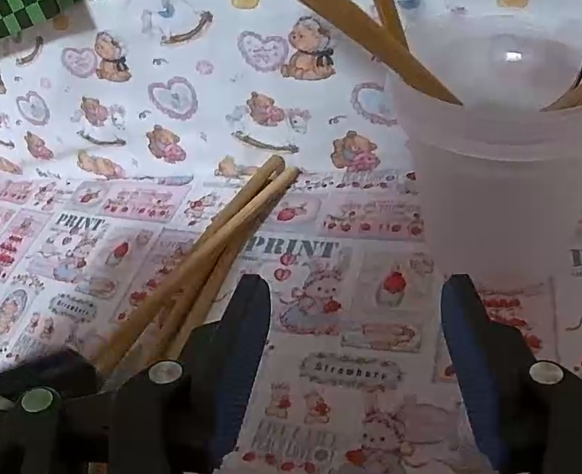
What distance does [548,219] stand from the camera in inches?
6.06

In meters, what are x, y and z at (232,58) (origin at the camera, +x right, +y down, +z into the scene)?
(-0.035, -0.098, 0.237)

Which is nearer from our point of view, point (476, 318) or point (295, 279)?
point (476, 318)

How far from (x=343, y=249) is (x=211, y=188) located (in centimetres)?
11.2

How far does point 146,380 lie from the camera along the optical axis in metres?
0.08

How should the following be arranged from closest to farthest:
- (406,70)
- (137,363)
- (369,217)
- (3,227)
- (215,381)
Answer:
(215,381)
(406,70)
(137,363)
(369,217)
(3,227)

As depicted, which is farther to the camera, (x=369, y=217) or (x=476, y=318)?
(x=369, y=217)

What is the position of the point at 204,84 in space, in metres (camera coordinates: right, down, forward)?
(-0.053, -0.088, 0.256)

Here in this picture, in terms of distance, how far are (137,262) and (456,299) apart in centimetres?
21.7

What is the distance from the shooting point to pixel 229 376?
87mm

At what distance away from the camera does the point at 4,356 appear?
244 mm

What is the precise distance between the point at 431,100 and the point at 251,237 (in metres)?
0.15

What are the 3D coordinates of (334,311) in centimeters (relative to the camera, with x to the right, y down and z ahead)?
(2.0, 3.6, 21.5)

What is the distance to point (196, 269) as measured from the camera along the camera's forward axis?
0.25 m

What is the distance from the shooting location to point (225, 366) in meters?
0.09

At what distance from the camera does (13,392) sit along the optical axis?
0.468ft

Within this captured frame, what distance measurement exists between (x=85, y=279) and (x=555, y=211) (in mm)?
267

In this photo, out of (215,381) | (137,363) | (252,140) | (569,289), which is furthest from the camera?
(252,140)

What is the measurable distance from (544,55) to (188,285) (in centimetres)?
21.7

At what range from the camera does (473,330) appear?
3.60 inches

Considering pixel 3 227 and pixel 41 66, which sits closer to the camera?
pixel 41 66

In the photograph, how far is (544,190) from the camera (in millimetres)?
138
